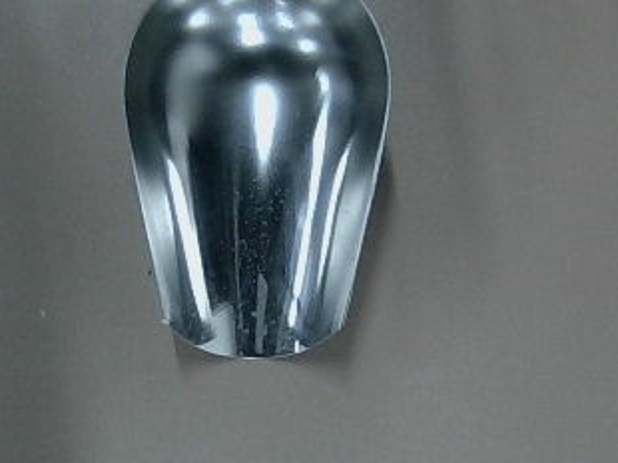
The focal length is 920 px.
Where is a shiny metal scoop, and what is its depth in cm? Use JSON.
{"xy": [256, 72], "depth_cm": 32.8}
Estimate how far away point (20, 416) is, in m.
0.368
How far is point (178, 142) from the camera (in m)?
0.333
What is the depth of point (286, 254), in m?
0.342
